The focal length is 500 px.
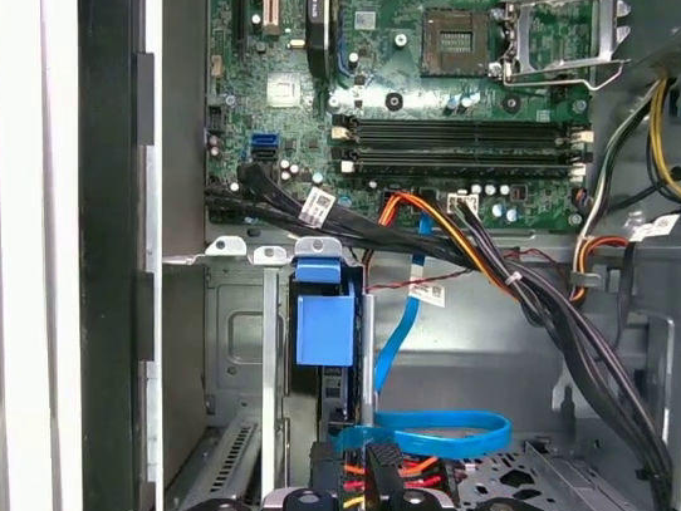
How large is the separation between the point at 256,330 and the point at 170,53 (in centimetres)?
18.1

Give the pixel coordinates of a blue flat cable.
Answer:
(436, 432)

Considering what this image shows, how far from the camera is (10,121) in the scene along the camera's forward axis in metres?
0.343

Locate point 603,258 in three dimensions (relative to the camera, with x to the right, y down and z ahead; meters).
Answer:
(0.156, 0.002, 0.300)

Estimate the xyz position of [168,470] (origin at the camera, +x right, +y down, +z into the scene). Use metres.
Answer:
(-0.084, 0.106, 0.237)

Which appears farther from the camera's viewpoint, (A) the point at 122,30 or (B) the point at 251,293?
(B) the point at 251,293

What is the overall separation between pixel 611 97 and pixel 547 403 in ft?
0.698

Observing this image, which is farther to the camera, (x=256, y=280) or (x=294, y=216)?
(x=256, y=280)

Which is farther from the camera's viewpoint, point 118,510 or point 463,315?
point 463,315

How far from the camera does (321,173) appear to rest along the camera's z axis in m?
0.326

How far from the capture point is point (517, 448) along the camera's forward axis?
34.0cm

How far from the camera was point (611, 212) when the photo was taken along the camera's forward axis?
1.115ft

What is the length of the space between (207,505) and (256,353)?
237 mm

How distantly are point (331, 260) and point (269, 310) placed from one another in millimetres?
31

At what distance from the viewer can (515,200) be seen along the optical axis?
32.3 centimetres

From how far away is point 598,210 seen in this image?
0.322 meters

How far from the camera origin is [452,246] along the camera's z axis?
0.283m

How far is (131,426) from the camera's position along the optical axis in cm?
17.0
